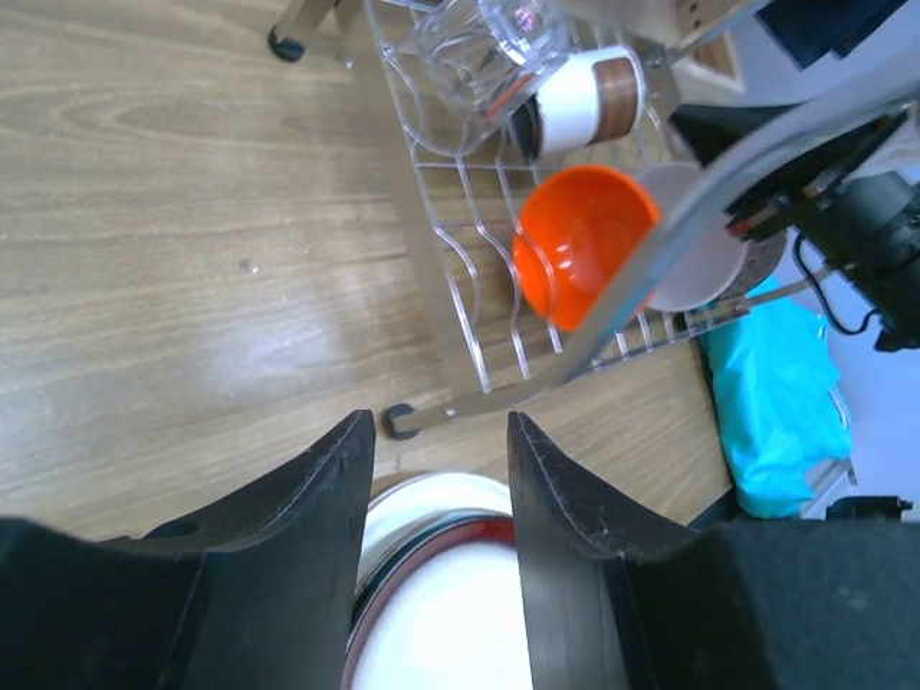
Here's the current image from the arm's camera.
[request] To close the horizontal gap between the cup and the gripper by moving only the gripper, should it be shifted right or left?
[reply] right
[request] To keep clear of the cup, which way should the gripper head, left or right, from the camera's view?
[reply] left
